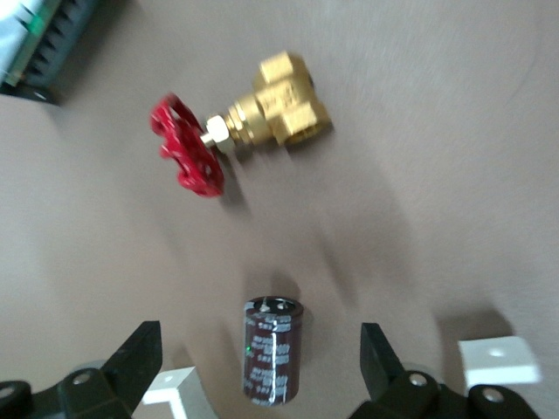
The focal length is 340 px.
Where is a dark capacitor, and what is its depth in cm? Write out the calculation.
Pixel: (273, 351)
Edge pixels: (243, 349), (300, 353)
Apparent size = √((300 − 243)² + (353 − 349)²) = 57 px
Real size ≈ 2.8 cm
Distance from the camera = focal length × real size / apparent size = 340 × 2.8 / 57 = 16.7 cm
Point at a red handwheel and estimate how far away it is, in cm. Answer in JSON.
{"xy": [185, 146], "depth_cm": 14.6}
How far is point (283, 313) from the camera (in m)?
0.17
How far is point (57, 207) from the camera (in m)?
0.23
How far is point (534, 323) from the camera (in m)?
0.15
